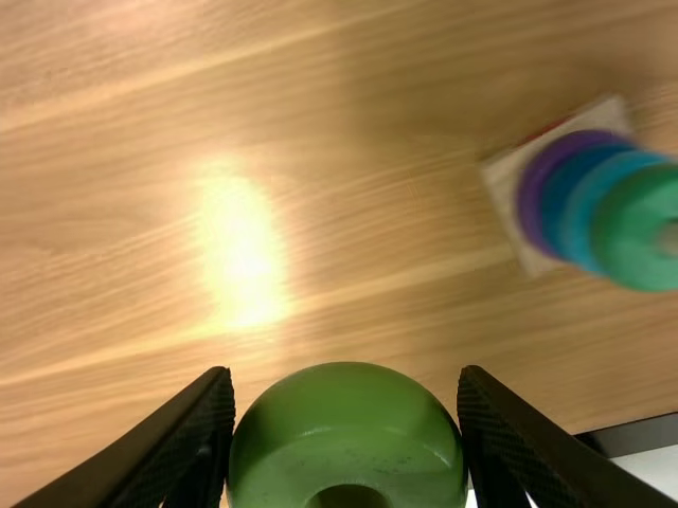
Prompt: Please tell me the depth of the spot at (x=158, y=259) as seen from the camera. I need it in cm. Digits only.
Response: 27.2

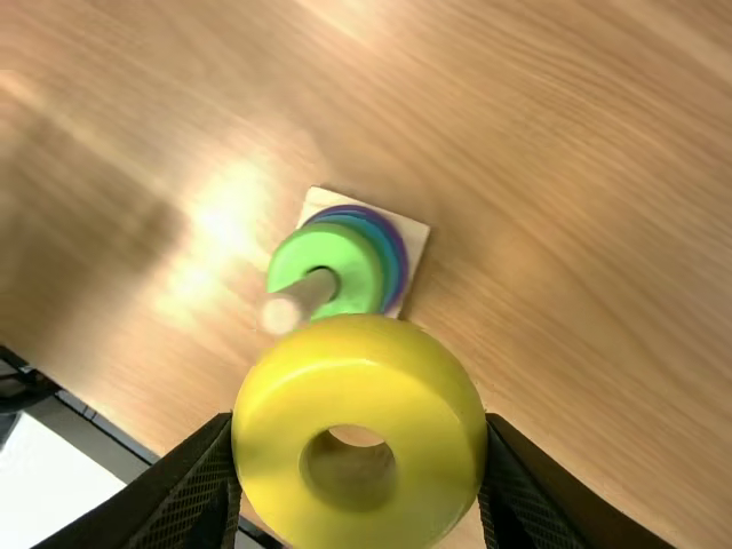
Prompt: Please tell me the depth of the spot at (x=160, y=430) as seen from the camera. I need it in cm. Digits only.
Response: 34.8

